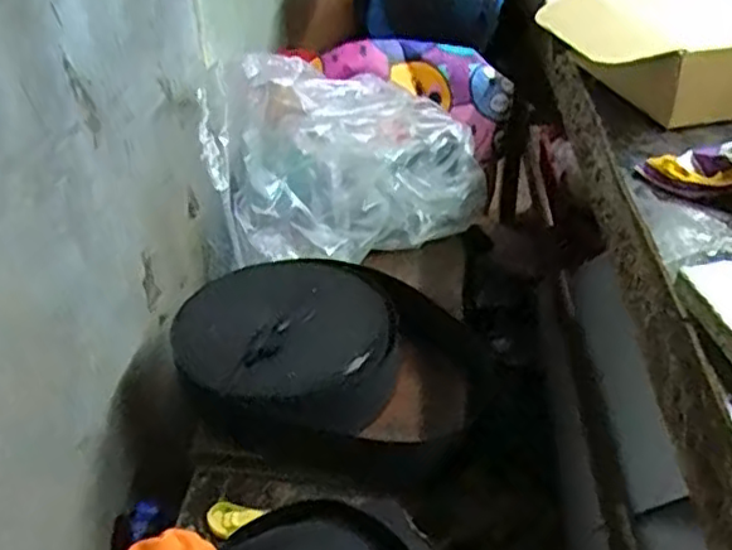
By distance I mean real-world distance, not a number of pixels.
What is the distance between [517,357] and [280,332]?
0.871 meters

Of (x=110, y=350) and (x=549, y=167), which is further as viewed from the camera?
(x=549, y=167)

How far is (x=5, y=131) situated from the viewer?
2.007 ft

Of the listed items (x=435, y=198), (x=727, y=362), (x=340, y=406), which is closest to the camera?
(x=727, y=362)

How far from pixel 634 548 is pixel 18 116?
0.785 metres

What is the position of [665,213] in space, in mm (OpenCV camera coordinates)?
(229, -47, 592)

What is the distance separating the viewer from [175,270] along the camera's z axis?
90.7 cm

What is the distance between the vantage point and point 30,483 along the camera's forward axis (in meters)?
0.595

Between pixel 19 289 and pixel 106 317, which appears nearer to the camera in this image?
pixel 19 289

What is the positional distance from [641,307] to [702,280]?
0.109 meters

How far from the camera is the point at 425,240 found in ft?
3.116

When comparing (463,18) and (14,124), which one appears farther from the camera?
(463,18)

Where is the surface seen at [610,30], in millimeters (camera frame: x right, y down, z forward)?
(230, -230, 730)

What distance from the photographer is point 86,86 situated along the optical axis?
0.709 meters

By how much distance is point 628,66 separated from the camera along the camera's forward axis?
68.5cm

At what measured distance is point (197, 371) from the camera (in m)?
0.710

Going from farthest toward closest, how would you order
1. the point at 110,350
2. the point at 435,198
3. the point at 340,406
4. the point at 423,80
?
the point at 423,80
the point at 435,198
the point at 110,350
the point at 340,406

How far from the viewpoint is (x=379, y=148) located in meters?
0.990

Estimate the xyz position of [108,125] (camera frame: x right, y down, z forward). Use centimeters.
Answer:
(-25.0, -14.5, 75.3)

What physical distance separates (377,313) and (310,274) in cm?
11.3

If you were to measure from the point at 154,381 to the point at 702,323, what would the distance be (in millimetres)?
602

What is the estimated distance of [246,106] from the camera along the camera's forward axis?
2.744 feet

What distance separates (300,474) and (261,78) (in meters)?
0.435
